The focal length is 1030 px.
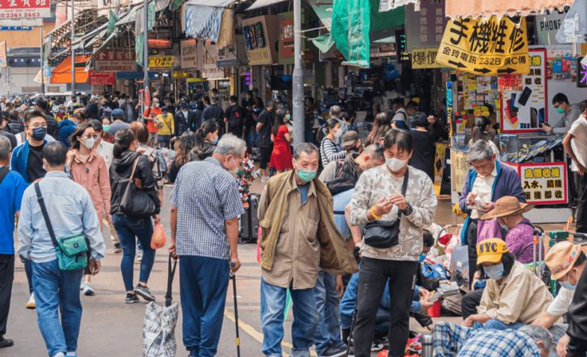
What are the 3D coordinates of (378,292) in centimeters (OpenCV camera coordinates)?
(64, 85, 769)

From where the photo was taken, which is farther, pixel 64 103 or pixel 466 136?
pixel 64 103

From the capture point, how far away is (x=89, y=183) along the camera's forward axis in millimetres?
11660

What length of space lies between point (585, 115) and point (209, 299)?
23.1 feet

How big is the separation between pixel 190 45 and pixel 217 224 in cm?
2631

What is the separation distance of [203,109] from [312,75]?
159 inches

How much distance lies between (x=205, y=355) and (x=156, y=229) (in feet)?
7.65

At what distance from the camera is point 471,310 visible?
8220 millimetres

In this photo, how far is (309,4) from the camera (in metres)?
19.1

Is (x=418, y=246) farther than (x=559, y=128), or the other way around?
(x=559, y=128)

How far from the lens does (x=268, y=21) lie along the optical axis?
77.9 feet

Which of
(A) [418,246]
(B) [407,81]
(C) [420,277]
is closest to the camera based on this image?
(A) [418,246]

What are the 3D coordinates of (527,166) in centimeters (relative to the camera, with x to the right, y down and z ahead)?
(328, -17, 1444)

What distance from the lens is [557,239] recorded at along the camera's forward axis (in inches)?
361

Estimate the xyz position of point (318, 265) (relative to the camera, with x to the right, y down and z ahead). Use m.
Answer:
(0.20, 0.69, 8.16)

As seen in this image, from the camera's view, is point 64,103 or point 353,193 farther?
point 64,103

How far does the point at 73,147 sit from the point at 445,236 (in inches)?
170

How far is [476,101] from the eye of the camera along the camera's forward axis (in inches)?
633

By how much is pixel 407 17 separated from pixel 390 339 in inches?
337

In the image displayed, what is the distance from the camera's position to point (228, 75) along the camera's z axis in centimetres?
3266

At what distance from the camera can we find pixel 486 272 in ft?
24.9

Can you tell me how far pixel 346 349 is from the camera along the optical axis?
8429 millimetres

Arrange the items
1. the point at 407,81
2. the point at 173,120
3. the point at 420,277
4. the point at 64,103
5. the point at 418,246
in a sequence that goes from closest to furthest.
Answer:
1. the point at 418,246
2. the point at 420,277
3. the point at 407,81
4. the point at 173,120
5. the point at 64,103
